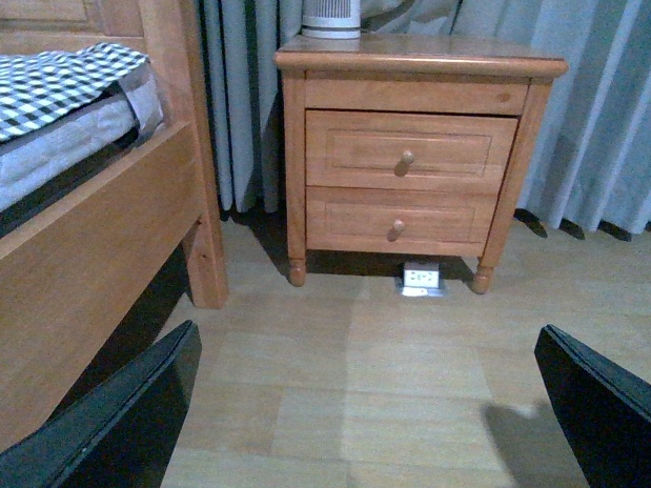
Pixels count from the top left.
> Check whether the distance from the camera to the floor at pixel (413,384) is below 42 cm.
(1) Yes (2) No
2
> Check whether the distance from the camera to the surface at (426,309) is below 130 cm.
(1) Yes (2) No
1
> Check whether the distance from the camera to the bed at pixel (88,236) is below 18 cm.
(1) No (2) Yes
1
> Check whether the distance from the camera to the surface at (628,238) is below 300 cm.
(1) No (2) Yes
2
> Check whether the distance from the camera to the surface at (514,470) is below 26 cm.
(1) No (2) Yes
1
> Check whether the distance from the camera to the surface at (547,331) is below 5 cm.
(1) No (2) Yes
1
